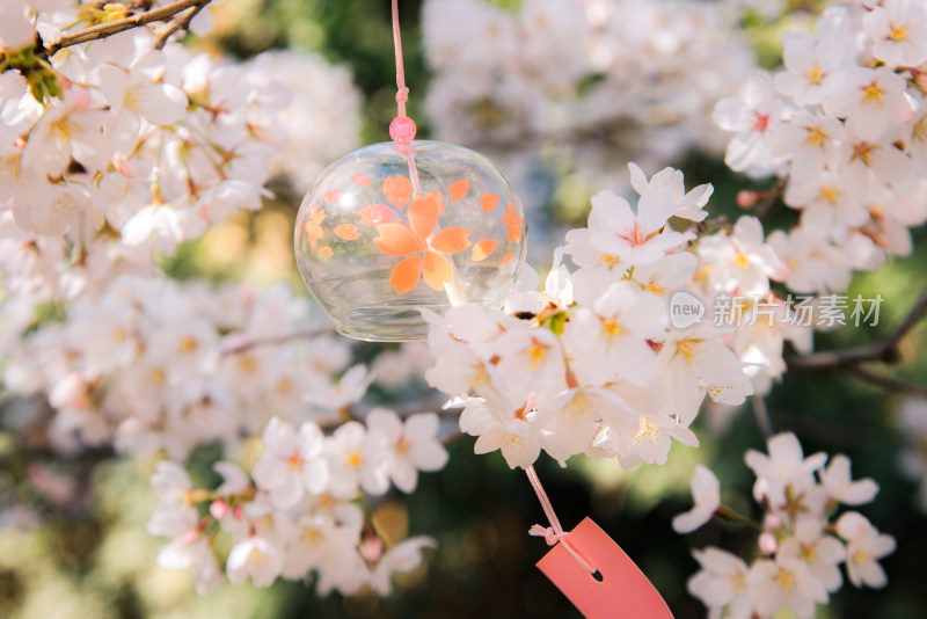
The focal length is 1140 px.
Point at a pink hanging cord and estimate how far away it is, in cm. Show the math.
Location: (554, 521)
Opposite edges: (525, 470), (590, 573)
Size in the image = √((590 - 525)² + (573 - 470)²) = 122 px
Actual size ≈ 3.7 cm
Distance from the camera = focal length · actual size / size in the image = 1140 · 3.7 / 122 = 34.6 cm
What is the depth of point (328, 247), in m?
0.364
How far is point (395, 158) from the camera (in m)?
0.371
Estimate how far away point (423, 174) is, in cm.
36.5
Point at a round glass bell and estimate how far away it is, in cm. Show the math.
Location: (408, 238)
Opposite edges: (297, 263), (522, 210)
Size in the image = √((522 - 297)² + (263 - 210)²) = 231 px
Actual size ≈ 7.4 cm
Distance from the camera = focal length · actual size / size in the image = 1140 · 7.4 / 231 = 36.5 cm
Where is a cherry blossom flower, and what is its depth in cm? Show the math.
Location: (291, 463)
Opposite edges: (286, 508), (292, 427)
Size in the image = √((292 - 286)² + (508 - 427)²) = 81 px
Actual size ≈ 3.5 cm
Distance from the camera = focal length · actual size / size in the image = 1140 · 3.5 / 81 = 49.3 cm
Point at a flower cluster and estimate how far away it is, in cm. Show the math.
Location: (592, 343)
Opposite edges: (476, 443), (710, 193)
Size in the image = √((710 - 476)² + (443 - 193)²) = 342 px
Actual size ≈ 9.7 cm
Distance from the camera = focal length · actual size / size in the image = 1140 · 9.7 / 342 = 32.3 cm
